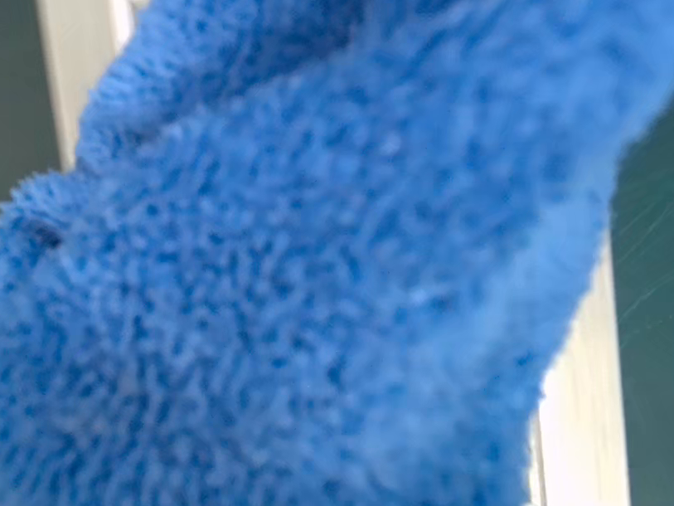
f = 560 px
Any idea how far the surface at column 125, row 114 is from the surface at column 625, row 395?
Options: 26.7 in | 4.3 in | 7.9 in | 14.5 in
7.9 in

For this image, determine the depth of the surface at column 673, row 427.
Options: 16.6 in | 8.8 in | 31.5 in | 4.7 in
8.8 in

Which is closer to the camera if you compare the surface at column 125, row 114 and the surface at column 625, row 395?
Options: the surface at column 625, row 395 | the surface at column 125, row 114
the surface at column 125, row 114

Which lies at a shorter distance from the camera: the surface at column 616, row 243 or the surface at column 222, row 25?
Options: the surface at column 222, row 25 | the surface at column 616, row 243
the surface at column 222, row 25

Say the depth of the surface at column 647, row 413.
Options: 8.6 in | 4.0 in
8.6 in

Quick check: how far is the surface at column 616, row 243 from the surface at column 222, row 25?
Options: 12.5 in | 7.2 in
7.2 in

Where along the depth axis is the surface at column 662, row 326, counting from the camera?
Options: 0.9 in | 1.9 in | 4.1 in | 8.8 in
8.8 in

